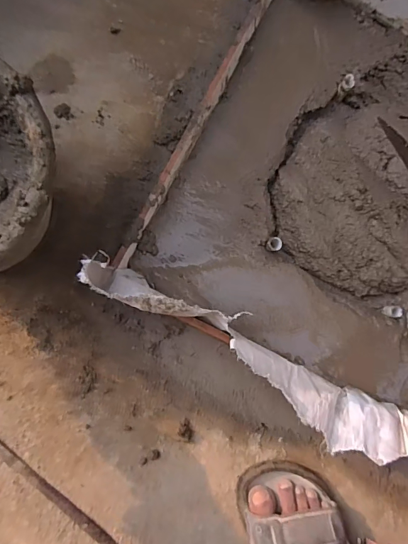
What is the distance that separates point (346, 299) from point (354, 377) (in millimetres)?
108

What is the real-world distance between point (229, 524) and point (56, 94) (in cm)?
57.2

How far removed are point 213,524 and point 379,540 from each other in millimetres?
213

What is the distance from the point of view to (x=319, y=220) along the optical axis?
1.718ft

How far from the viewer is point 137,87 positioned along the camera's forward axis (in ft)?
1.71

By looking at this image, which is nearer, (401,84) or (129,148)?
(129,148)

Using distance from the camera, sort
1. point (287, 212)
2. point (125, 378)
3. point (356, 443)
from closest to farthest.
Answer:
1. point (356, 443)
2. point (125, 378)
3. point (287, 212)

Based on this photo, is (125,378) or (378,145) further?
(378,145)

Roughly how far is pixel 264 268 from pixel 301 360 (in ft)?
0.44

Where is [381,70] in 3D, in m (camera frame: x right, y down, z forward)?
(0.261, -0.295, 0.571)

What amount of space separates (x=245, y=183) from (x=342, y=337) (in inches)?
9.71

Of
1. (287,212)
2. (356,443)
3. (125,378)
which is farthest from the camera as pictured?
(287,212)

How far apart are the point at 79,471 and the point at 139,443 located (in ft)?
0.24

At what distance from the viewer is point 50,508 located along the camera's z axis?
1.518ft

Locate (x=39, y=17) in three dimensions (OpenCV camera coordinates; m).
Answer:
(-0.208, -0.323, 0.525)

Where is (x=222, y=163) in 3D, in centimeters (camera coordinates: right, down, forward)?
(2.7, -14.5, 53.5)

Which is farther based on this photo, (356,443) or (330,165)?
(330,165)

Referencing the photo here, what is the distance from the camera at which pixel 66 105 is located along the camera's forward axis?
0.51m

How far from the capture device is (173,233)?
517mm

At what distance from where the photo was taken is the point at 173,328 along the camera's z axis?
0.49 metres

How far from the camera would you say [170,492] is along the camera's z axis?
0.47 meters

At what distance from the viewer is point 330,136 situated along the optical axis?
1.798 ft

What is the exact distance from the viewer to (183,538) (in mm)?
468
